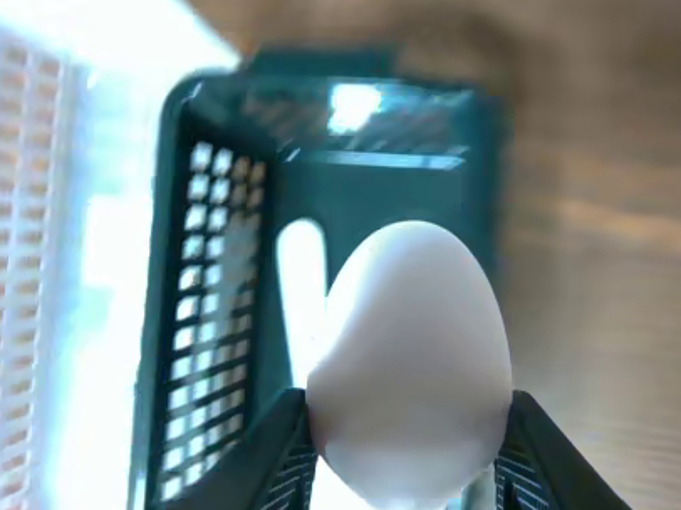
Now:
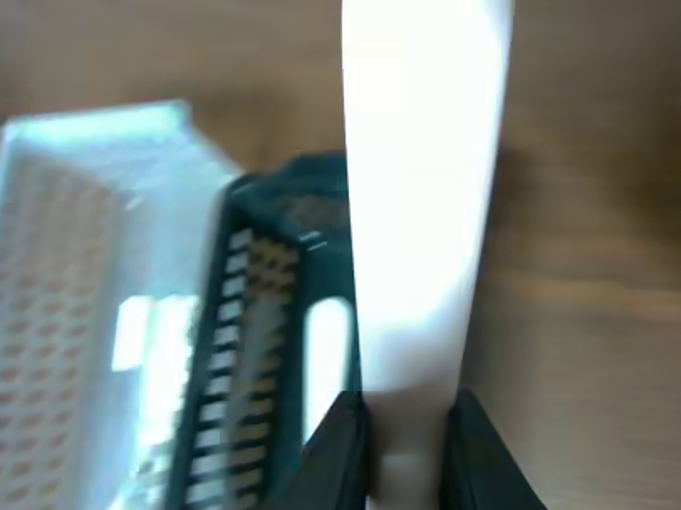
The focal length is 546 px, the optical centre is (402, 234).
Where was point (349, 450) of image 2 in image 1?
on the gripper
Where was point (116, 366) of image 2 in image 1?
[86, 282]
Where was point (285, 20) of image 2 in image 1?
out of view
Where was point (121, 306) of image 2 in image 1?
[88, 208]
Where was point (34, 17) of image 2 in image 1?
out of view
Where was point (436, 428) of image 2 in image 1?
on the gripper
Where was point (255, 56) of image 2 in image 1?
out of view
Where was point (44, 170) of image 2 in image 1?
out of view
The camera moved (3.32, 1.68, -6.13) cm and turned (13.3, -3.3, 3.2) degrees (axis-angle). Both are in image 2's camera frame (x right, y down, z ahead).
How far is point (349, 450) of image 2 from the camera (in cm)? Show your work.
Same point in image 1: it moves with the camera, so can't triangulate
Depth ≈ 7.5 cm
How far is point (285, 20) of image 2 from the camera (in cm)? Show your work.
Same point in image 1: out of view, so can't triangulate
Depth ≈ 39.9 cm
